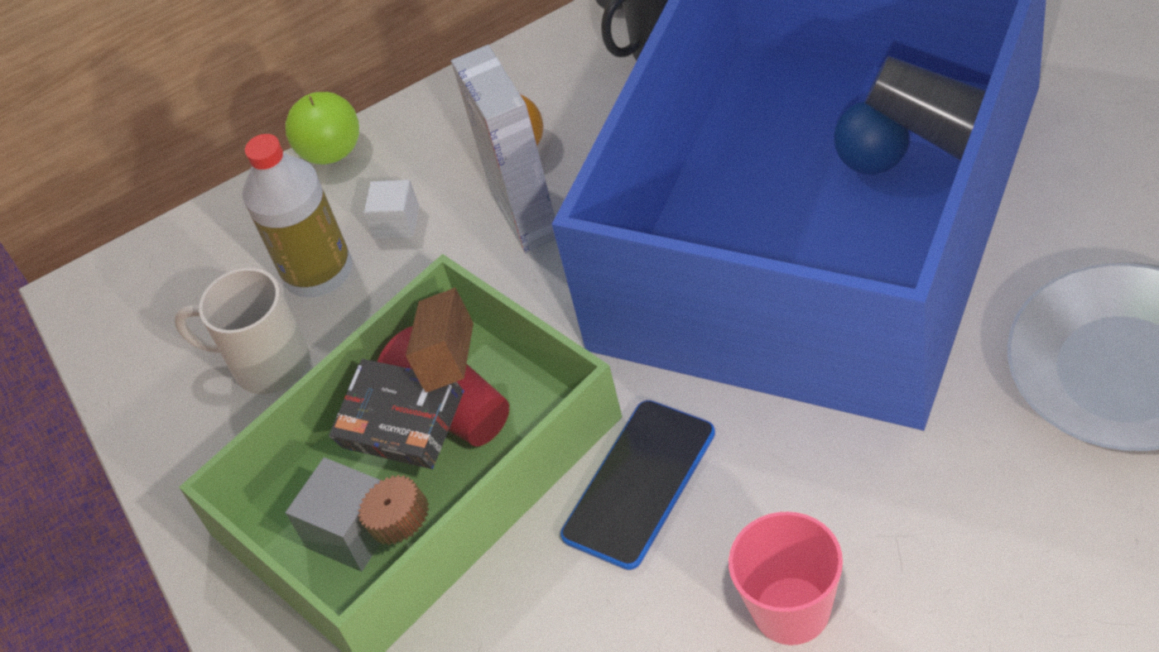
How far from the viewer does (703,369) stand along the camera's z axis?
1396mm

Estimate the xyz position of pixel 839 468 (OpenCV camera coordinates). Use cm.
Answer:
(20.9, 11.5, 133.2)

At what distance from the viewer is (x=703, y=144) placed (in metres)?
1.569

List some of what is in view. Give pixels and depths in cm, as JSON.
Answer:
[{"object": "mug", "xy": [257, 346], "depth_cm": 142.2}, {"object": "box", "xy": [506, 146], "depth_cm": 141.9}]

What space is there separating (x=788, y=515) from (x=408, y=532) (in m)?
0.297

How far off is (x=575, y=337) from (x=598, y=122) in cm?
26.1

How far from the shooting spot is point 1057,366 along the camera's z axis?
53.28 inches

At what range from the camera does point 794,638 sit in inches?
48.47

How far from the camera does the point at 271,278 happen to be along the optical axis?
1.434 meters

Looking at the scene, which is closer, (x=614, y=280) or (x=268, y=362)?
(x=614, y=280)

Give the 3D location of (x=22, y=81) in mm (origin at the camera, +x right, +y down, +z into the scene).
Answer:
(-577, -254, 1718)

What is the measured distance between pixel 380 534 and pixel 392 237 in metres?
0.366

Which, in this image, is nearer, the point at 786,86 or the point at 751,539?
the point at 751,539

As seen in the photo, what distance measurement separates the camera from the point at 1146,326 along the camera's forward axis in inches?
53.65

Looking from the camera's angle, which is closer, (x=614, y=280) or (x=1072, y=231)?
(x=614, y=280)

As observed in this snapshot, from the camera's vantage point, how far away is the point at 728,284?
1.285m

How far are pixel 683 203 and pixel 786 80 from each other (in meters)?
0.178

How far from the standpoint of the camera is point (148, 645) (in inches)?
88.57
